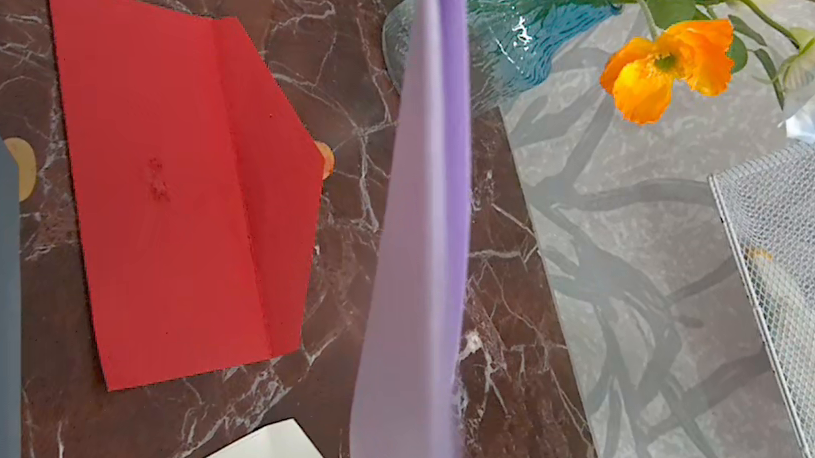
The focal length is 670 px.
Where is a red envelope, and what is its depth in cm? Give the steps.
Pixel: (193, 151)
Endpoints: (174, 11), (224, 367)
Span in the image = √((224 - 174)² + (367 - 11)²) = 359 px
Physical span ≈ 21.9 cm
Depth = focal length × physical span / span in the image = 670 × 21.9 / 359 = 40.9 cm
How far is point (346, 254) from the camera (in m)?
0.506
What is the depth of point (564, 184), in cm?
83.3
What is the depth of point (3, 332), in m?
0.279
